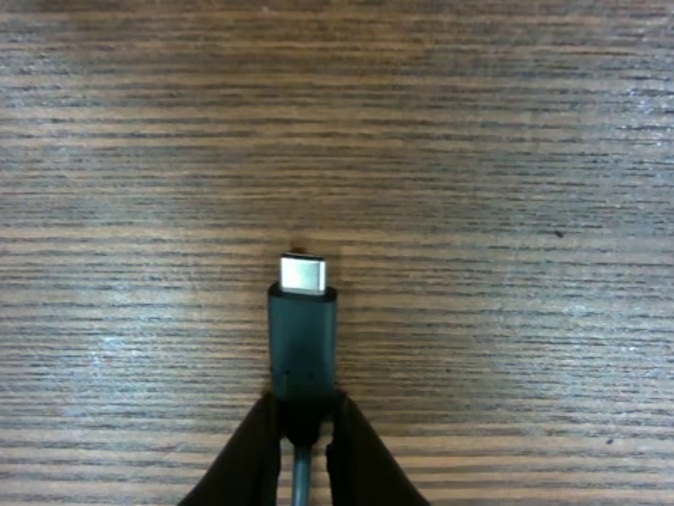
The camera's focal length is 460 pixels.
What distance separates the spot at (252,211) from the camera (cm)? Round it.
8 cm

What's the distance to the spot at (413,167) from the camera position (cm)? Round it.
8 cm

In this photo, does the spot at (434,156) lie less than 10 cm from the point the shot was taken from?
Yes

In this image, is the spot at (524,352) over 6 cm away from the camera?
Yes

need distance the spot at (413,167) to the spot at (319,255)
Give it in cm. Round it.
2 cm

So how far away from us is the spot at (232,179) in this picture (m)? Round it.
0.08 m

